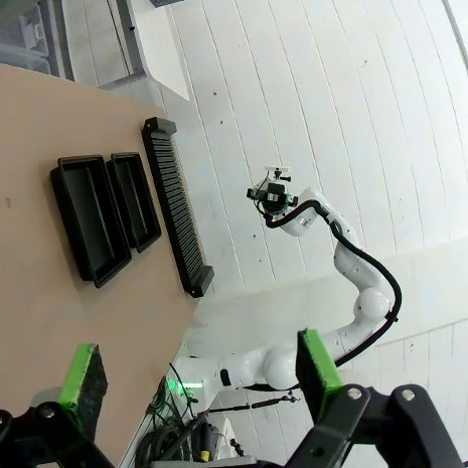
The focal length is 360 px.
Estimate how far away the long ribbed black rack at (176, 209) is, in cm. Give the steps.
True size ≈ 47.5 cm
Edges: (154, 116), (201, 296)
Size in pixels = √((201 - 154)² + (296 - 116)²) = 186 px
Distance from the camera = focal length × true size / size in pixels = 360 × 47.5 / 186 = 91.9 cm
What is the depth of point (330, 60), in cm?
185.5
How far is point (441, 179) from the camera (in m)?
1.876
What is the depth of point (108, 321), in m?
0.544
